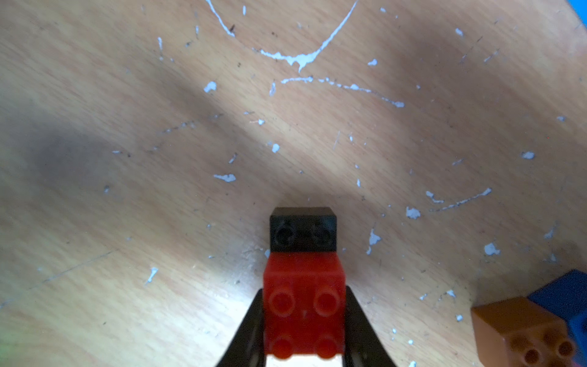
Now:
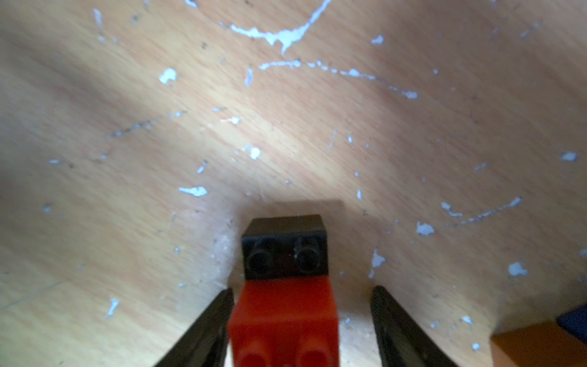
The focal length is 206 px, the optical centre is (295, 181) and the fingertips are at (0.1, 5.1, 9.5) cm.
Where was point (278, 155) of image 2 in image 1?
[293, 150]
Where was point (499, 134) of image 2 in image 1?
[470, 136]
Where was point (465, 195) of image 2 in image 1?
[445, 186]
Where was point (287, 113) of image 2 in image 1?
[301, 117]
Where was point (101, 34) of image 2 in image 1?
[161, 55]
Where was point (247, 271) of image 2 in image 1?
[273, 242]
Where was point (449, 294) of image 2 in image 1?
[434, 270]
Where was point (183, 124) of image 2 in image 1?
[220, 124]
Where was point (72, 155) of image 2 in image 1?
[131, 147]
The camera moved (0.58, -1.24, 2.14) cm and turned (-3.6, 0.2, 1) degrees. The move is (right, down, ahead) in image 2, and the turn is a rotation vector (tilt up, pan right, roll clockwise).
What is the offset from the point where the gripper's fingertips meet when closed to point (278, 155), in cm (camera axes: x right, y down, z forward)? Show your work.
In image 1: (293, 150)
Lens distortion: small
Corrected for the turn = (293, 150) rotated by (3.6, -0.2, -1) degrees = (292, 137)
Parallax in y = 137 - 155 = -18 px
Pixels from centre = 137 - 181 = -44 px
Depth = (focal length · move down - pixels from centre · move ahead) / parallax = (206 · (-1.24) - (-44) · 2.14) / (-18) = (-255.44 - (-94.16)) / (-18) = -161.28 / (-18) = 9.0 cm
Right of the camera = (x - centre x) · depth / focal length = (278 - 295) · 9.0 / 206 = -0.7 cm
Down from the camera = (y - centre y) · depth / focal length = (155 - 181) · 9.0 / 206 = -1.1 cm
Offset = (right, down, depth) - fingertips = (-0.7, -1.1, 9.0) - (0.1, 5.1, 9.5) = (-0.8, -6.2, -0.5) cm
Between the fingers? no
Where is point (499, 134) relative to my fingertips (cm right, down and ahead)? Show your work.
In image 1: (470, 136)
Lens distortion: small
Corrected for the turn = (470, 136) rotated by (3.6, -0.2, -1) degrees = (471, 119)
Parallax in x = 471 - 499 = -28 px
Pixels from centre = 471 - 295 = 176 px
Depth = (focal length · move right - pixels from centre · move ahead) / parallax = (206 · 0.58 - 176 · 2.14) / (-28) = (119.48 - 376.64) / (-28) = -257.16 / (-28) = 9.2 cm
Right of the camera = (x - centre x) · depth / focal length = (499 - 295) · 9.2 / 206 = 9.1 cm
Down from the camera = (y - centre y) · depth / focal length = (134 - 181) · 9.2 / 206 = -2.1 cm
Offset = (right, down, depth) - fingertips = (9.1, -2.1, 9.2) - (0.1, 5.1, 9.5) = (9.0, -7.2, -0.3) cm
Between the fingers? no
